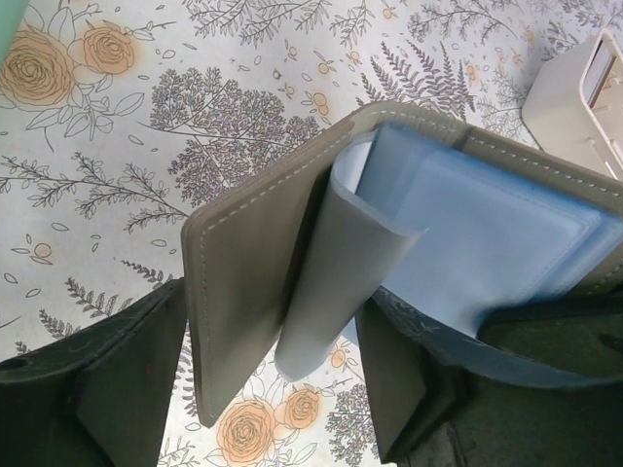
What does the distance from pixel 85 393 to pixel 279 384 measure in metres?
0.22

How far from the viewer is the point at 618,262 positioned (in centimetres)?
12.6

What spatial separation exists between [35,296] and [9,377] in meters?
0.17

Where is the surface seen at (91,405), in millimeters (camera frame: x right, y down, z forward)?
(-38, 30, 70)

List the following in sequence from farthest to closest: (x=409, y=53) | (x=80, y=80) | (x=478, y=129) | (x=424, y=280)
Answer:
(x=409, y=53), (x=80, y=80), (x=424, y=280), (x=478, y=129)

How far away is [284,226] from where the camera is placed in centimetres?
10.8

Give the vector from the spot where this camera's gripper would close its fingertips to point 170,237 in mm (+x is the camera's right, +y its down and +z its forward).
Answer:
(-68, -18, 88)

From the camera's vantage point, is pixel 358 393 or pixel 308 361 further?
pixel 358 393

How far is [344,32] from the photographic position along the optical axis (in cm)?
31.8

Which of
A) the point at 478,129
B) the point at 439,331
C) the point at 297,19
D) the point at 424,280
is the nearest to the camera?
the point at 439,331

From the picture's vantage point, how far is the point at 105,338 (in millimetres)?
85

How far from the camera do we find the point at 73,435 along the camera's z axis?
6.3 cm

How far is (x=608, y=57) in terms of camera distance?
1.416ft

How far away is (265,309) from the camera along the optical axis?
12.6 cm

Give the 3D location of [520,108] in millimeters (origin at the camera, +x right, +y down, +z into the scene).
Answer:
(212, -128, 443)

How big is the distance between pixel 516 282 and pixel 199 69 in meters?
0.21

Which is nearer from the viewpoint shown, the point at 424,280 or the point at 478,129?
the point at 478,129

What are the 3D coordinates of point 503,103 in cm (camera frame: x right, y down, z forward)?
(18.9, -12.8, 42.8)

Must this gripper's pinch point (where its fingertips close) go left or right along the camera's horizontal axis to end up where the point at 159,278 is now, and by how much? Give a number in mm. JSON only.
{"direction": "left", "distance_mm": 73}

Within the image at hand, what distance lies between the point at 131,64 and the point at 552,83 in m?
0.39

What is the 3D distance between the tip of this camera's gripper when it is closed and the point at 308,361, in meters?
0.03

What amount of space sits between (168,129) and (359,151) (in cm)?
15.5

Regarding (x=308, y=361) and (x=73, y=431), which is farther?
(x=308, y=361)

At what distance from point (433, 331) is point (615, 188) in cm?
6.5

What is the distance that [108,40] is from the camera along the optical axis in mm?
223

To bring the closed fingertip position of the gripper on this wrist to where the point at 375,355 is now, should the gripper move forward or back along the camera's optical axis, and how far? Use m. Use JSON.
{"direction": "back", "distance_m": 0.026}

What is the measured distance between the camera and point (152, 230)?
0.757 feet
